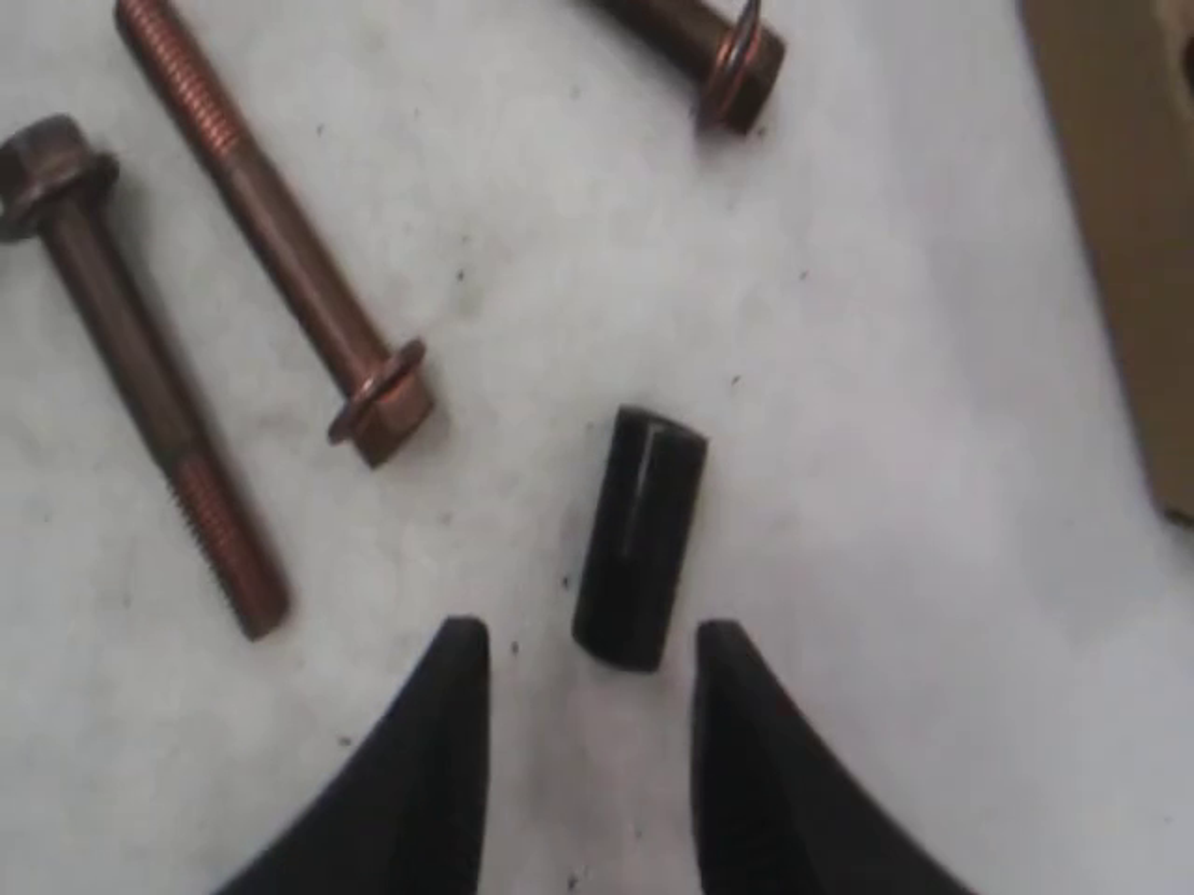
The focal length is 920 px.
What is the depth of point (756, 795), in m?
0.09
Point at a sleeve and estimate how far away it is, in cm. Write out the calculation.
Pixel: (638, 537)
Edges: (611, 665), (665, 419)
Size in the image = sqrt((665 - 611)**2 + (665 - 419)**2) = 252 px
Actual size ~ 4.2 cm
Distance = focal length * actual size / size in the image = 920 * 4.2 / 252 = 15.3 cm
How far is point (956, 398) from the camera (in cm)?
17.3
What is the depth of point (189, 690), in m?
0.16
